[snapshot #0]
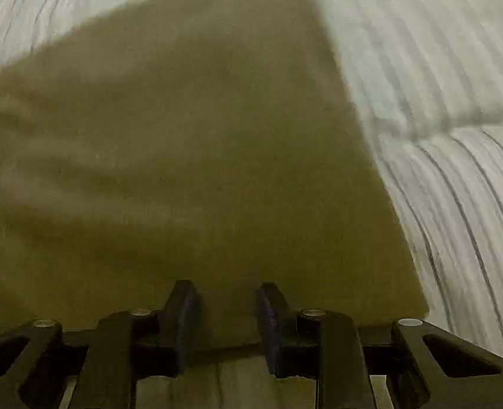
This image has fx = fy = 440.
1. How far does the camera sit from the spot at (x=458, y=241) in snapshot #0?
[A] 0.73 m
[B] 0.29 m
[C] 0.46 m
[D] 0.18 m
[D] 0.18 m
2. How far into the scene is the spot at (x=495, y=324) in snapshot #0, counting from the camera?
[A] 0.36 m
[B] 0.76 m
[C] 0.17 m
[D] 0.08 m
[C] 0.17 m
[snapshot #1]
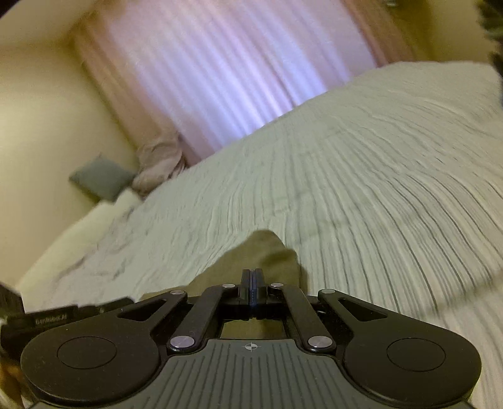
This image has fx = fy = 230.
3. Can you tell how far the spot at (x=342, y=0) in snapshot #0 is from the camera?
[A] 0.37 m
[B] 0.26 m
[B] 0.26 m
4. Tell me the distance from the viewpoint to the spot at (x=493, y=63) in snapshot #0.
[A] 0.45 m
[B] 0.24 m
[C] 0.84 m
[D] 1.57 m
[B] 0.24 m
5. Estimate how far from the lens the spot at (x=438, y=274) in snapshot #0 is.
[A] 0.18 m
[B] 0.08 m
[A] 0.18 m
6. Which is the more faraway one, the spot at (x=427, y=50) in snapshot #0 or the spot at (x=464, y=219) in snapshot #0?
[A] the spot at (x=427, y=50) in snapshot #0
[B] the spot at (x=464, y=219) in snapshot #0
[A] the spot at (x=427, y=50) in snapshot #0
